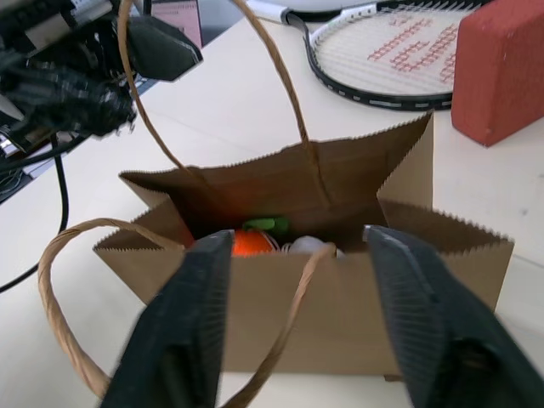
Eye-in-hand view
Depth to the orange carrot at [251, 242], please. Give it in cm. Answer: Depth: 27.0 cm.
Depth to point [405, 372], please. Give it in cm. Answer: Depth: 7.6 cm.
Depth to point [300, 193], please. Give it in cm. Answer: Depth: 24.6 cm.
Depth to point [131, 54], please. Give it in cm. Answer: Depth: 17.4 cm.
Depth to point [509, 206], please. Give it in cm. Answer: Depth: 28.2 cm.
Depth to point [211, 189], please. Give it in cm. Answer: Depth: 25.0 cm.
